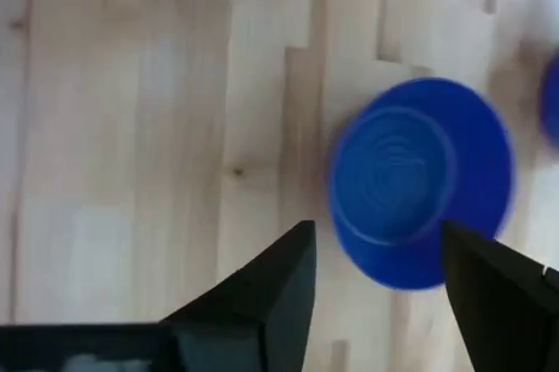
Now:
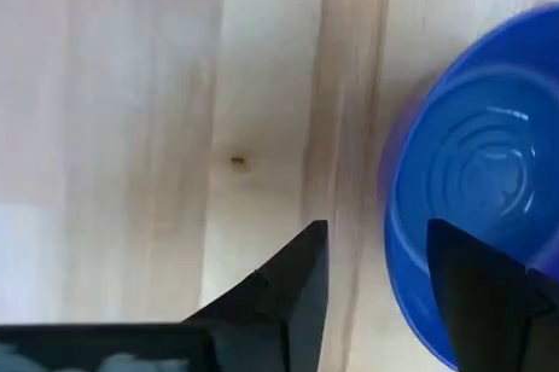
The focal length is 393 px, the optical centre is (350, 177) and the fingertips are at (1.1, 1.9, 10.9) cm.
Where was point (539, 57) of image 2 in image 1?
[414, 103]
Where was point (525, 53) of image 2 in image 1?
[406, 101]
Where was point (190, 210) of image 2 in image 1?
[210, 207]
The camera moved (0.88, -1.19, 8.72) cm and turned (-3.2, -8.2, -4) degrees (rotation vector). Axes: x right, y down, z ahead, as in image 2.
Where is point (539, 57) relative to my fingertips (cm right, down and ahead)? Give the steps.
In image 1: (414, 103)
Lens distortion: small
Corrected for the turn = (414, 103) rotated by (3.2, 8.2, 4) degrees = (481, 84)
Shift in x = 481 - 539 = -58 px
Pixels from centre = 481 - 350 = 131 px
Depth = (focal length * move right - pixels from centre * move ahead) / shift = (393 * 0.88 - 131 * 8.72) / (-58) = (345.84 - 1142.32) / (-58) = -796.48 / (-58) = 13.7 cm
Right of the camera = (x - centre x) * depth / focal length = (539 - 350) * 13.7 / 393 = 6.6 cm
Down from the camera = (y - centre y) * depth / focal length = (57 - 177) * 13.7 / 393 = -4.2 cm
Offset = (right, down, depth) - fingertips = (6.6, -4.2, 13.7) - (1.1, 1.9, 10.9) = (5.5, -6.1, 2.8) cm
Between the fingers? no
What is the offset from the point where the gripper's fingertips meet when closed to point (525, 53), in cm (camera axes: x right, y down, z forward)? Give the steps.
In image 1: (406, 101)
Lens distortion: small
Corrected for the turn = (406, 101) rotated by (3.2, 8.2, 4) degrees = (472, 81)
Shift in x = 472 - 525 = -53 px
Pixels from centre = 472 - 350 = 122 px
Depth = (focal length * move right - pixels from centre * move ahead) / shift = (393 * 0.88 - 122 * 8.72) / (-53) = (345.84 - 1063.84) / (-53) = -718 / (-53) = 13.5 cm
Right of the camera = (x - centre x) * depth / focal length = (525 - 350) * 13.5 / 393 = 6.0 cm
Down from the camera = (y - centre y) * depth / focal length = (53 - 177) * 13.5 / 393 = -4.3 cm
Offset = (right, down, depth) - fingertips = (6.0, -4.3, 13.5) - (1.1, 1.9, 10.9) = (4.9, -6.2, 2.6) cm
Between the fingers? no
